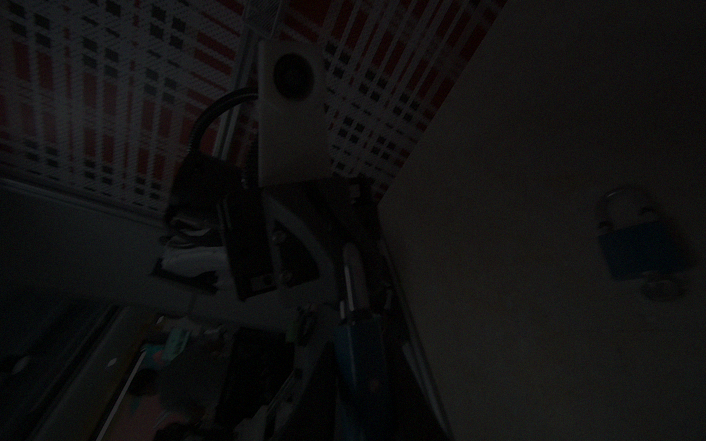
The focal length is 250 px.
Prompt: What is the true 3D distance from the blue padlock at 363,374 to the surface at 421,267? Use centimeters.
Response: 41.3

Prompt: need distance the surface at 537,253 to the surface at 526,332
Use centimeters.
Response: 8.6

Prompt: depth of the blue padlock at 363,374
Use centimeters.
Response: 6.8

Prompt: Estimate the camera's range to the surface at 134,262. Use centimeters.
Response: 74.4

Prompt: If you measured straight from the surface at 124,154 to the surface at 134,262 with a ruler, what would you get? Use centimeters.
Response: 33.2

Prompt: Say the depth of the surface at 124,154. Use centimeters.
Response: 58.9

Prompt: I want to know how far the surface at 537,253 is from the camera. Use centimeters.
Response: 29.3

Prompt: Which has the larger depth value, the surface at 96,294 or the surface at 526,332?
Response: surface at 96,294

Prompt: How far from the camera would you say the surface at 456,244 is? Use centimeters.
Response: 40.5

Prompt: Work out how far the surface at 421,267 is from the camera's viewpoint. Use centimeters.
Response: 46.1

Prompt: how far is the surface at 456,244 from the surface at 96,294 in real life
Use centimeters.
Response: 109.1

